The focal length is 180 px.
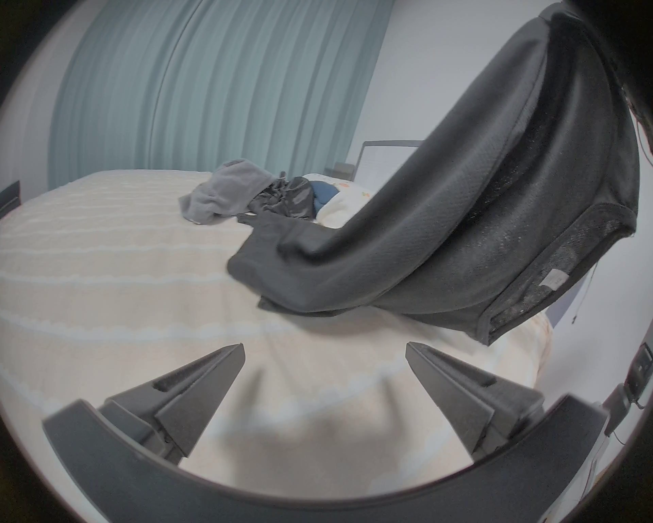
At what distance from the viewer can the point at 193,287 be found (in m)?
0.165

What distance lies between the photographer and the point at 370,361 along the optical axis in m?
0.149

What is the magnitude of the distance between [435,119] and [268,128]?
117.2cm

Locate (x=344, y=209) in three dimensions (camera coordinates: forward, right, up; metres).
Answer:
(0.408, 0.044, 0.124)

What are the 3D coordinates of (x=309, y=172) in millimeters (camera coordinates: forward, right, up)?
(1549, -155, 838)

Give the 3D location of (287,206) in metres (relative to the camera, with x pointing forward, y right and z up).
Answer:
(0.428, -0.097, 0.137)

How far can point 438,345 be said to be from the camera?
0.599 feet

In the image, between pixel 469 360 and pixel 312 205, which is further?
pixel 312 205

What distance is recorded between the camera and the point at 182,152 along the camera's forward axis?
3.270ft

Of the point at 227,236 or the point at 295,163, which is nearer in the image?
the point at 227,236

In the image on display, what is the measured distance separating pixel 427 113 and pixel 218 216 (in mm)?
1114

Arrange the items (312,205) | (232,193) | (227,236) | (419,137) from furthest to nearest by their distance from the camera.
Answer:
1. (419,137)
2. (312,205)
3. (232,193)
4. (227,236)

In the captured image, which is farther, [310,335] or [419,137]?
[419,137]

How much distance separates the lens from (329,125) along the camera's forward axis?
133.7 cm

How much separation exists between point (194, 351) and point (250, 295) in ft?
0.274

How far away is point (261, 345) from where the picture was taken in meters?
0.136

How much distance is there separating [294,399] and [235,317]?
9.1 cm

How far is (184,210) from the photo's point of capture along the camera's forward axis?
29.2 centimetres

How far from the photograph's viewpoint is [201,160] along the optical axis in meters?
1.088

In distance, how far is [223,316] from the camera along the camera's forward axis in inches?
5.84

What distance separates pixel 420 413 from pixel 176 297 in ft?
0.828

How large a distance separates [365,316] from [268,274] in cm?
12.3

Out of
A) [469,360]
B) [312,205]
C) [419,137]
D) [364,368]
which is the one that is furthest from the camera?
[419,137]
